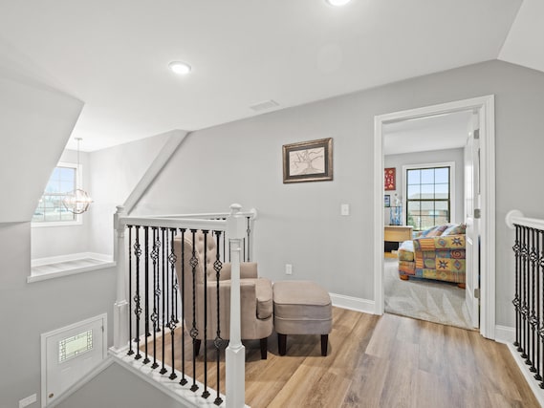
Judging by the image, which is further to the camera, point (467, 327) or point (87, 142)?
point (87, 142)

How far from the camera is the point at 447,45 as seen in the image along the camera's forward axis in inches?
86.8

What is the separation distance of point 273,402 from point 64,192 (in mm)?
6727

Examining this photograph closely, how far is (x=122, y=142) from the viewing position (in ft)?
17.4

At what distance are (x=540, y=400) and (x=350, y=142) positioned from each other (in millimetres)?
2409

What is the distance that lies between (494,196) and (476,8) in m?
1.43

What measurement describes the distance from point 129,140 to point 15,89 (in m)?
2.63

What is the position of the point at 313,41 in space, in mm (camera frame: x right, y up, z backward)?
(311, 1248, -2134)

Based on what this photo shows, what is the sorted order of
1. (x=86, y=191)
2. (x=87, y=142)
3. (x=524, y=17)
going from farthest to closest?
(x=86, y=191) → (x=87, y=142) → (x=524, y=17)

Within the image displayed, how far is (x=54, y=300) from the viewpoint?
395cm

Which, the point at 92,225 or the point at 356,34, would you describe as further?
the point at 92,225

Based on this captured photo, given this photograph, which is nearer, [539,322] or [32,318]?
[539,322]

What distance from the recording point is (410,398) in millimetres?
1689

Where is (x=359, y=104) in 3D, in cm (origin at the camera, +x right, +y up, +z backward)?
(94, 108, -304)

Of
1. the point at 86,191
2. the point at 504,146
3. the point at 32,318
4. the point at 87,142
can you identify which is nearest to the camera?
the point at 504,146

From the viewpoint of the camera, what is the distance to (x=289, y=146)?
3.48 m

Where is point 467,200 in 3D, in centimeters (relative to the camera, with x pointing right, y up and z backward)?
(222, 4, -323)

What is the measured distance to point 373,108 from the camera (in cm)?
296

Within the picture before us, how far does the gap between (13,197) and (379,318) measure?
450cm

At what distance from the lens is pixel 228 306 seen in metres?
2.01

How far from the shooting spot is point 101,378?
226 centimetres

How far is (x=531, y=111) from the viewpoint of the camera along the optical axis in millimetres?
2280

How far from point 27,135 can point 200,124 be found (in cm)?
209
